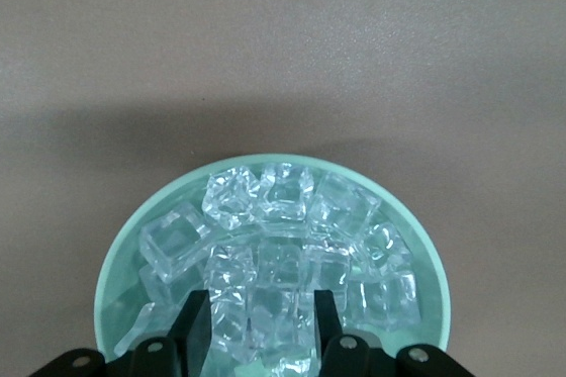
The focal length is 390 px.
**Question:** the ice @ (230,194), width
Measure in cm. Format: JSON
**Answer:** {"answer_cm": 1.9}

